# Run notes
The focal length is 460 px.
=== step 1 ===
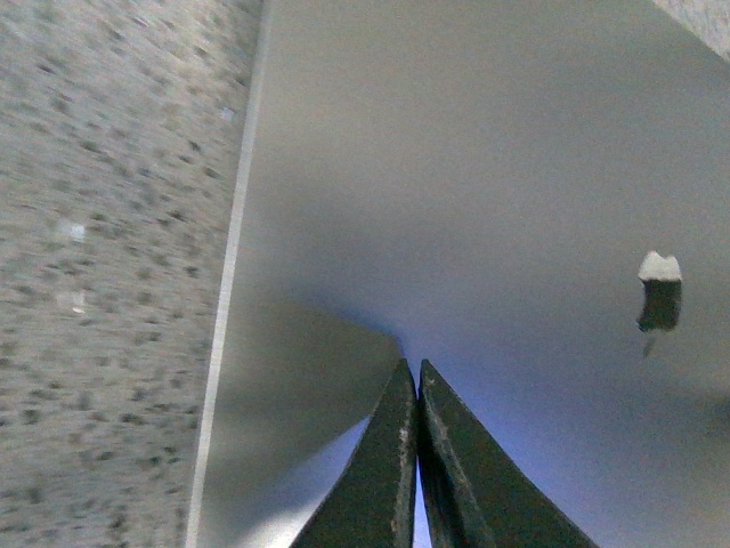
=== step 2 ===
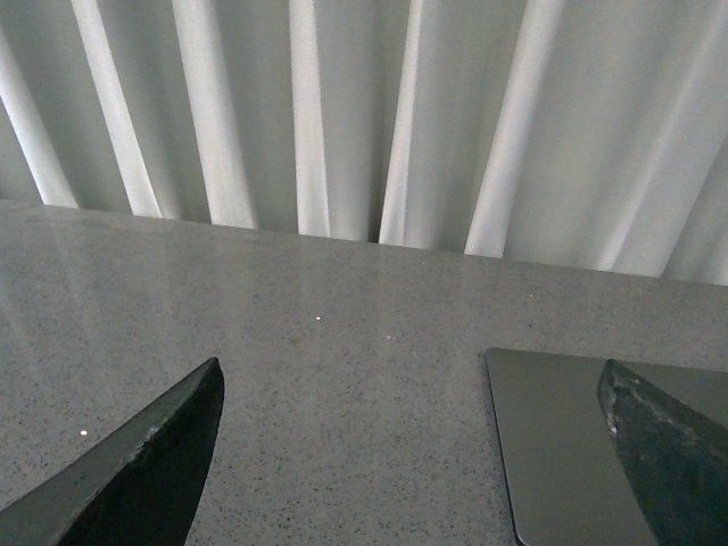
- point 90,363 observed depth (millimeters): 444
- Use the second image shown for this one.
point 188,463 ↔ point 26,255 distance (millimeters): 684
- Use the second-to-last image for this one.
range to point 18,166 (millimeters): 78
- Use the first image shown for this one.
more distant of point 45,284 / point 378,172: point 378,172
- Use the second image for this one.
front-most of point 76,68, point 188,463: point 188,463
